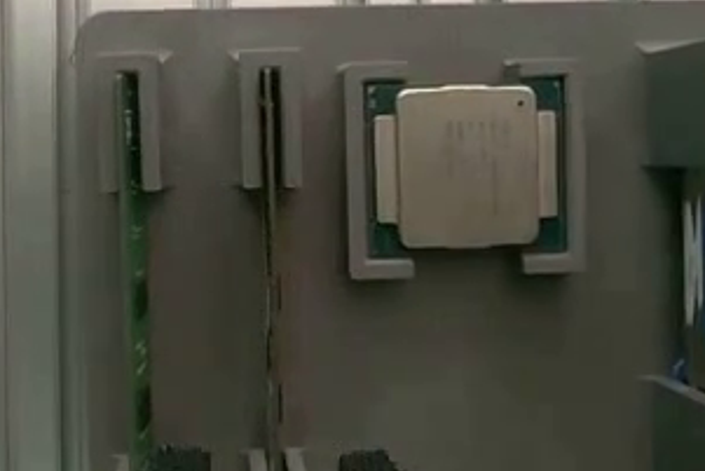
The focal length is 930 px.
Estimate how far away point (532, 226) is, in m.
0.247
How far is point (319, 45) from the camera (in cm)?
25.8
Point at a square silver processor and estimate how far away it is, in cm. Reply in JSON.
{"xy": [464, 137], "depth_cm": 24.5}
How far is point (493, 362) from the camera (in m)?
0.262
